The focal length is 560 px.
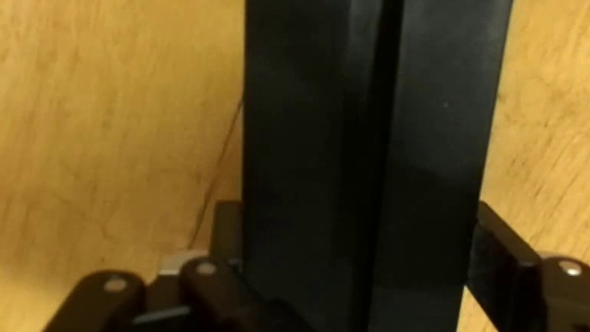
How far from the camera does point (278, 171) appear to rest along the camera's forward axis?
0.14 meters

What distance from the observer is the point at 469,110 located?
0.457 ft

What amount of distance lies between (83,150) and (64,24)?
0.152ft

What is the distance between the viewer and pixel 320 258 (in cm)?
15.3

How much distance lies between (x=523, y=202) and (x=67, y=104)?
0.18 m

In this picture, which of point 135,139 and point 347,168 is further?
point 135,139

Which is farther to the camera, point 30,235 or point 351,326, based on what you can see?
point 30,235

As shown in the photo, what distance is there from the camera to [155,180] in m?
0.21

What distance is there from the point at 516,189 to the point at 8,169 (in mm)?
193

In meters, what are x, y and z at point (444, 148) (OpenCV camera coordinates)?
(0.037, -0.004, 0.142)

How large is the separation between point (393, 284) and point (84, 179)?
12.0cm

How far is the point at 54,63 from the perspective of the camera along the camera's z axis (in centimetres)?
19.7

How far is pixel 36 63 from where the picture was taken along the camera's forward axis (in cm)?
19.6

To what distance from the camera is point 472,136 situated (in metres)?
0.14

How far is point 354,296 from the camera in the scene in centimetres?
16.2

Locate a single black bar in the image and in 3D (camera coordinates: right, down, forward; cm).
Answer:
(322, 96), at (0.7, -1.7, 13.8)

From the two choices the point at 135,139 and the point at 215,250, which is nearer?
the point at 215,250

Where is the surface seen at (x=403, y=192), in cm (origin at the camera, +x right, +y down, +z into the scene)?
(2.7, 0.7, 14.6)
